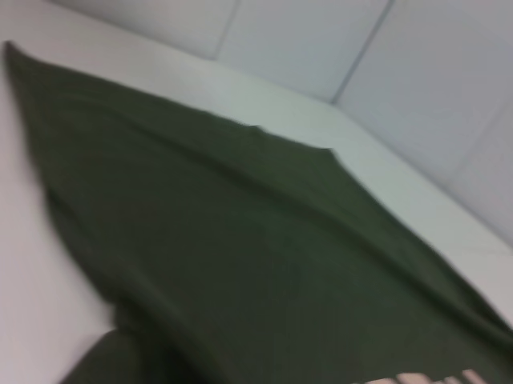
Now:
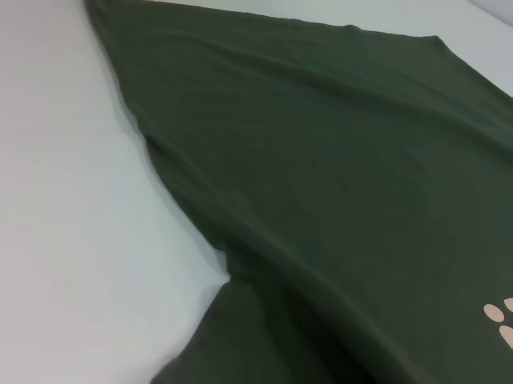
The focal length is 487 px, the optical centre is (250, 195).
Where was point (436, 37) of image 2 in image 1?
[330, 149]
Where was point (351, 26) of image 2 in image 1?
[257, 126]
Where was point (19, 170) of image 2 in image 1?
out of view
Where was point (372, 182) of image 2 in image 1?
[260, 260]
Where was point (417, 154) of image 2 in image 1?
[302, 241]
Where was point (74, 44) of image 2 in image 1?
out of view
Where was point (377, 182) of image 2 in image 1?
[264, 260]
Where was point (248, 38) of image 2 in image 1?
[163, 119]
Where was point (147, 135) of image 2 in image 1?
[50, 187]
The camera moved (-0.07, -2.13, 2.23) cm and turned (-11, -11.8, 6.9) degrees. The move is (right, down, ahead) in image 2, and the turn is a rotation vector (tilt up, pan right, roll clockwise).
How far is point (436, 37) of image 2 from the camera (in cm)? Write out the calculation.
Match in image 1: (330, 149)
Lens distortion: small
Corrected for the turn = (330, 149) rotated by (11, 11.8, -6.9) degrees = (431, 29)
Shift in y = 29 - 37 = -8 px, too small to triangulate
Depth ≈ 74.0 cm
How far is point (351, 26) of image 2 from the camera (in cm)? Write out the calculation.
Match in image 1: (257, 126)
Lens distortion: small
Corrected for the turn = (257, 126) rotated by (11, 11.8, -6.9) degrees = (347, 17)
Shift in y = 17 - 26 = -9 px, too small to triangulate
Depth ≈ 69.2 cm
